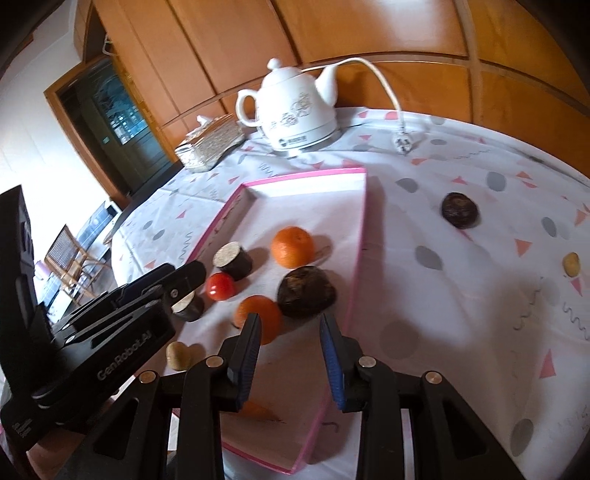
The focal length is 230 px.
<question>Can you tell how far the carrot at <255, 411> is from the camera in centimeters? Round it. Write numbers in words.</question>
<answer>Fourteen centimetres.</answer>
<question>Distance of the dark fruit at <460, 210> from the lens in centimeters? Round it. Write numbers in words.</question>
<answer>Eighteen centimetres.</answer>
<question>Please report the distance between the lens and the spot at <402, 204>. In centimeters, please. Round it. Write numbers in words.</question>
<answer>Twenty-three centimetres.</answer>
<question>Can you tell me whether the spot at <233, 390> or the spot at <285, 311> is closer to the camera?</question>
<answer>The spot at <233, 390>.</answer>
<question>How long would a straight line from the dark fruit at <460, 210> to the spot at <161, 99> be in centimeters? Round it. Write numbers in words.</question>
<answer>One hundred twenty-nine centimetres.</answer>
